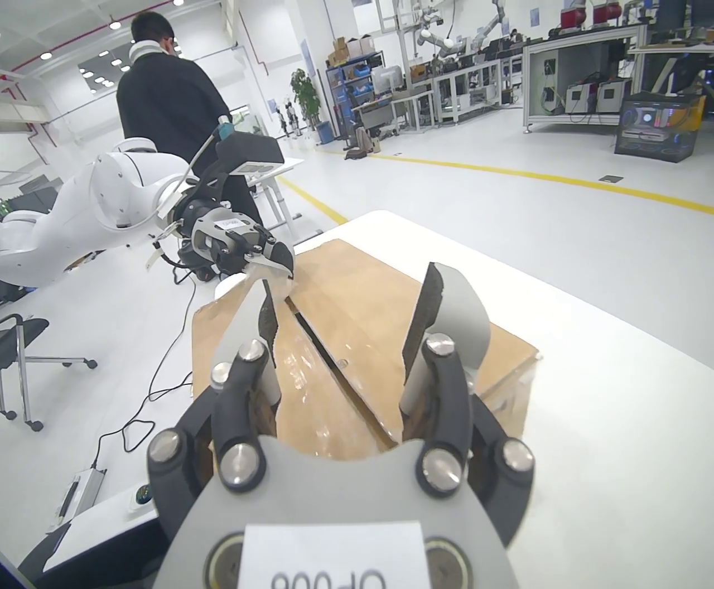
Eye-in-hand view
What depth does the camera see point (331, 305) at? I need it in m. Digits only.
0.275
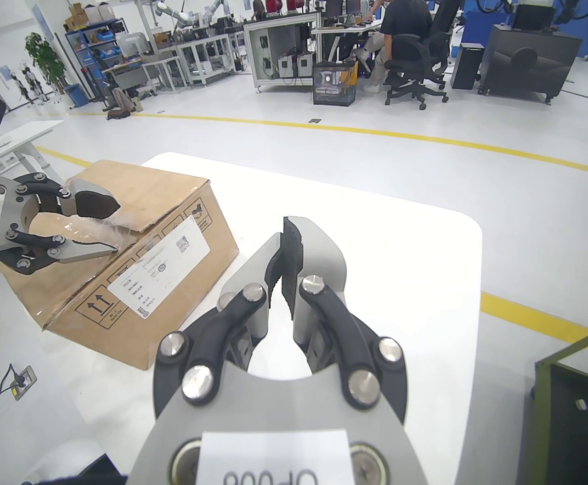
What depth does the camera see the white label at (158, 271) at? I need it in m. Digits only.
0.285
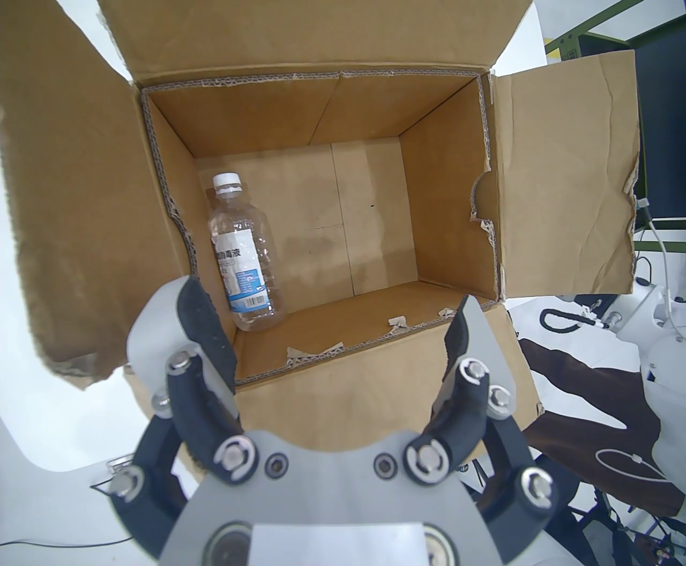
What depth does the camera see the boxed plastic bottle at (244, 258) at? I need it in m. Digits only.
0.287
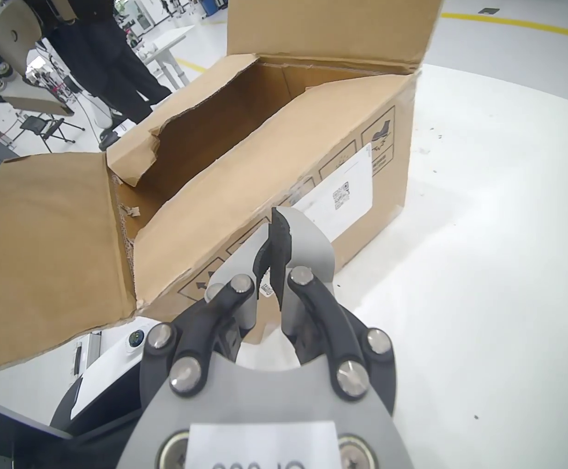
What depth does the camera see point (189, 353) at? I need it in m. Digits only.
0.063
